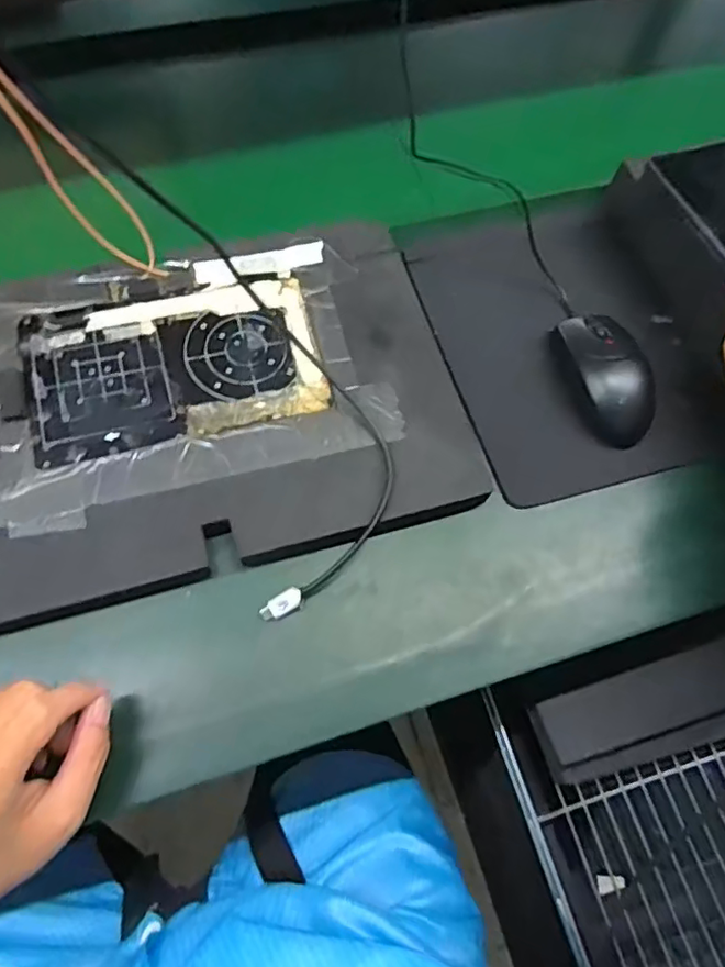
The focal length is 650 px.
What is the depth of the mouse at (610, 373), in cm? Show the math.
Edge pixels: (572, 316), (633, 446)
Real size ~ 11.4 cm
Size in pixels = sqrt((633 - 572)**2 + (446 - 316)**2) = 144 px
Depth = focal length * real size / size in pixels = 650 * 11.4 / 144 = 51.5 cm
